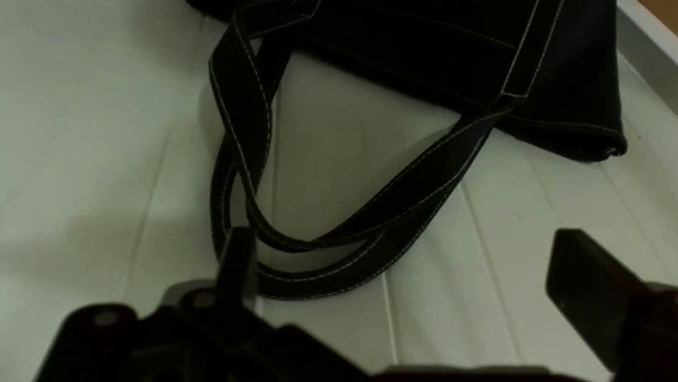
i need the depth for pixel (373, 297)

366 millimetres.

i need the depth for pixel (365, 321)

350 millimetres.

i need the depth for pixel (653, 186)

564 millimetres.

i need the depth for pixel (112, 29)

522 millimetres.

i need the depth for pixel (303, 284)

338 millimetres.

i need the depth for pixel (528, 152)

554 millimetres.

